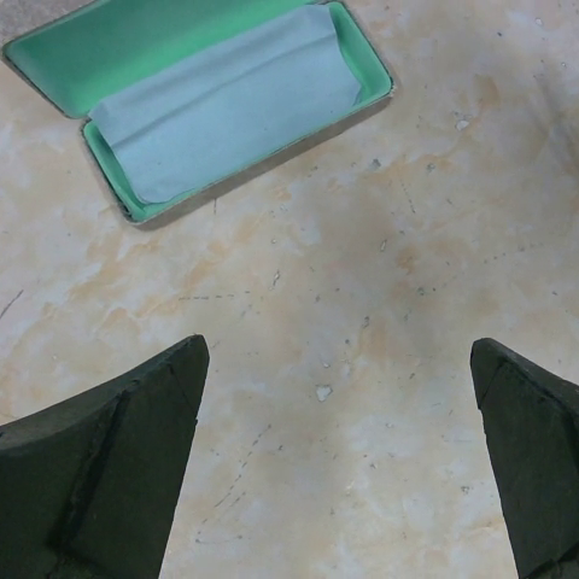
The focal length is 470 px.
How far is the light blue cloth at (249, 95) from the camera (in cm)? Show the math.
True span ≈ 13.5 cm
Edge pixels: (118, 160), (339, 51)
Apparent span = sqrt((339 - 118)^2 + (160 - 51)^2) = 246 px
Depth = focal length * true span / apparent span = 470 * 13.5 / 246 = 25.8 cm
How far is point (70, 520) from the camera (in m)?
0.08
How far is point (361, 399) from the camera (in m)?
0.25
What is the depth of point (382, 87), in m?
0.26
